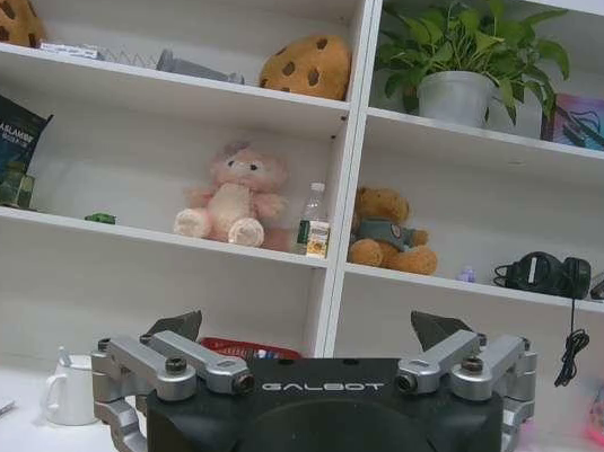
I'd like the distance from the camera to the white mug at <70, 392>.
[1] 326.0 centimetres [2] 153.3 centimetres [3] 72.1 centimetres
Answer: [3]
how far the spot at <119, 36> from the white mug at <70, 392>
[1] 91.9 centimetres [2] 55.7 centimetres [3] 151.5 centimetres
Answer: [1]
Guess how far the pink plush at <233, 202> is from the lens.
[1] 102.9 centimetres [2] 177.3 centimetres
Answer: [1]
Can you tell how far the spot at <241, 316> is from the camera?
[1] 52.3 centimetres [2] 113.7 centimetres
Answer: [2]
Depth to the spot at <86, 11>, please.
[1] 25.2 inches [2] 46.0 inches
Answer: [2]
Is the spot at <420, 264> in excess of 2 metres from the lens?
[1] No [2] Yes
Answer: [1]
